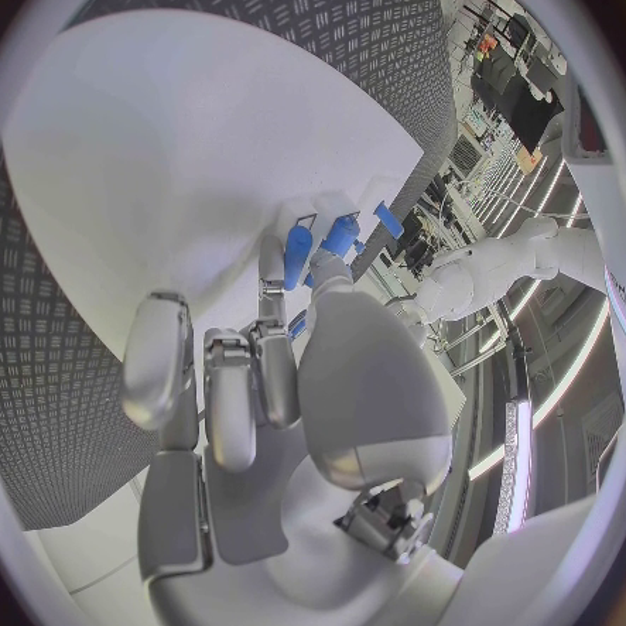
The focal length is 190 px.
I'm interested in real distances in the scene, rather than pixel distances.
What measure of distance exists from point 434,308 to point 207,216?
0.400 m

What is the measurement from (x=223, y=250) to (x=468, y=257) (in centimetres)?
44.0

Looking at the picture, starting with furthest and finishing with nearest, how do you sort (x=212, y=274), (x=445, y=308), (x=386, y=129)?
(x=445, y=308) > (x=386, y=129) > (x=212, y=274)

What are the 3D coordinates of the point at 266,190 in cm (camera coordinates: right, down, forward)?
(-2.4, -5.1, 8.9)

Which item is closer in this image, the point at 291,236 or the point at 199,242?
the point at 199,242

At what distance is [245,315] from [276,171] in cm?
11.9

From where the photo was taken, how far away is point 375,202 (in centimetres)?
22.5

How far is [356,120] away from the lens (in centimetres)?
9.6

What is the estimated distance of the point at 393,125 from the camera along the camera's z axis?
128 mm

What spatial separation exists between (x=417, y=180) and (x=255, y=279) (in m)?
0.399

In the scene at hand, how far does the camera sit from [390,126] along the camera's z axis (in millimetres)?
126

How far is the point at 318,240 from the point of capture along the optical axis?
0.142 m

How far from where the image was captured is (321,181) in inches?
4.60

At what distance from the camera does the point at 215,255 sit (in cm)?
9.3

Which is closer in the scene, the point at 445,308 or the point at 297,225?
the point at 297,225

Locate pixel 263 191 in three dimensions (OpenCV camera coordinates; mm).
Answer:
(-25, -50, 88)

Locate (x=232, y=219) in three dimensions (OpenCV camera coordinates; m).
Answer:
(-0.040, -0.037, 0.085)

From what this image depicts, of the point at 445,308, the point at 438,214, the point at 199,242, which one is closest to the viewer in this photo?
the point at 199,242

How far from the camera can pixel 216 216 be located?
0.252ft

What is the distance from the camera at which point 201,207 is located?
0.067 m

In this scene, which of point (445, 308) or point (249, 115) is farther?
point (445, 308)

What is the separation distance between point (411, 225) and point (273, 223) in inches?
76.98

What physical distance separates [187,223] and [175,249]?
0.037ft
